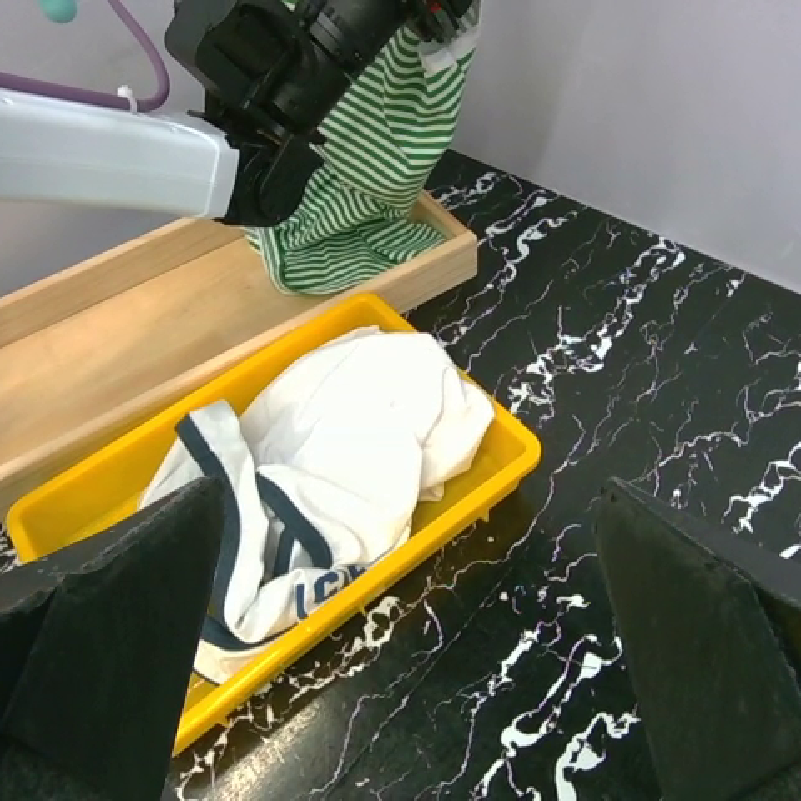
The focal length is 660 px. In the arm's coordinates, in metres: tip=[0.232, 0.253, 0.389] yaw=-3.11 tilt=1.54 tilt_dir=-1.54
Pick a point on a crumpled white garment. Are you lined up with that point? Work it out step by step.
Crumpled white garment: at (354, 443)
Going straight down, the gripper lands at: (465, 773)
Offset right in the picture ~ -0.072 m
Offset up in the picture ~ 0.222 m
Picture right, in the arm's axes = (cos(yaw), sin(yaw)) = (cos(-3.11), sin(-3.11)) = (-1.000, -0.032)
Picture up, in the arm's axes = (-sin(yaw), cos(yaw)) = (0.032, -1.000)
Move = offset right * picture right + offset up * picture up = -0.072 * (-1.000, -0.032) + 0.222 * (0.032, -1.000) = (0.079, -0.220) m
Target = tip + move = (0.232, 0.253) + (0.079, -0.220) = (0.311, 0.033) m
Length of the move = sqrt(0.079**2 + (-0.220)**2) = 0.234 m
Lined up (within 0.02 m)? 0.234 >= 0.02, so no
